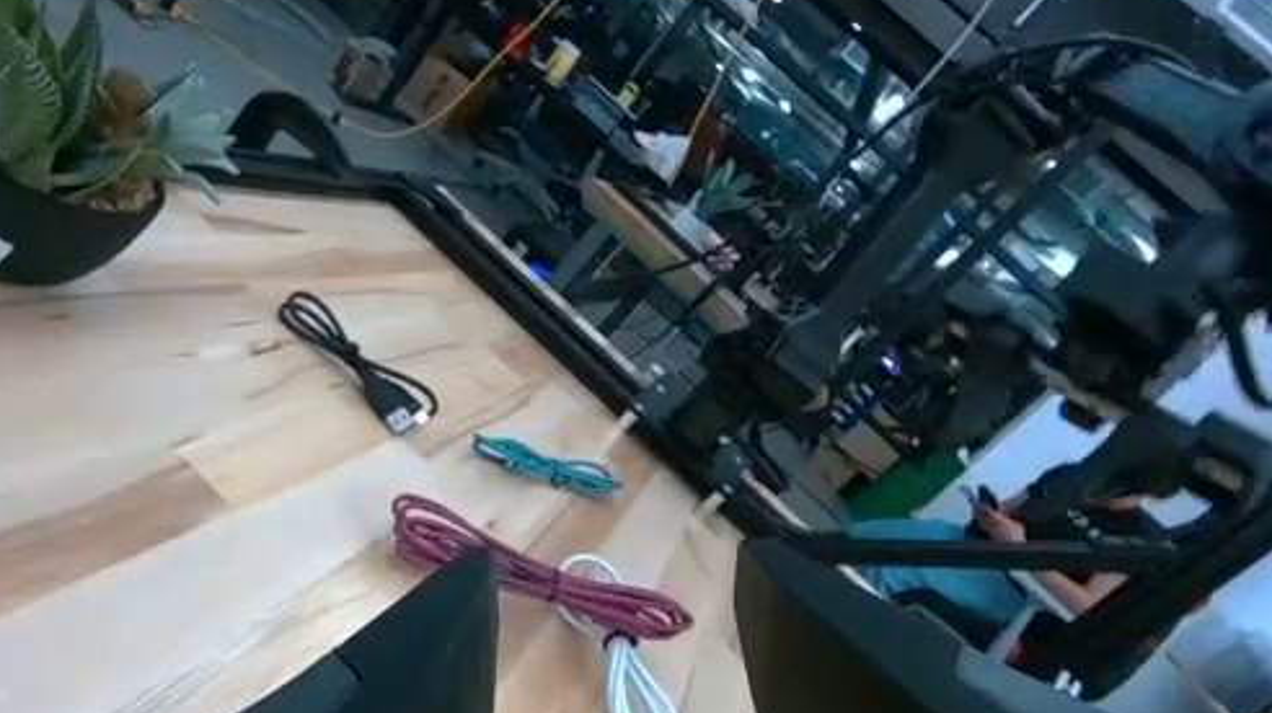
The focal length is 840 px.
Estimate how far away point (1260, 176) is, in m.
0.45
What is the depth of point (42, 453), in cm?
29.9
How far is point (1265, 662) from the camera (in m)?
3.34
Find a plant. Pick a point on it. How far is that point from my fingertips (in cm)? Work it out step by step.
Where the fingertips would meet: pixel (616, 580), depth ~ 11.0 cm
Plant: pixel (722, 197), depth ~ 223.7 cm
Forward = object depth - fingertip depth = 223.7 - 11.0 = 212.7 cm
Right of the fingertips ~ 48.2 cm
Down from the fingertips ~ -65.3 cm
Total distance = sqrt(forward**2 + right**2 + down**2) = sqrt(212.7**2 + 48.2**2 + (-65.3)**2) = 227.7 cm
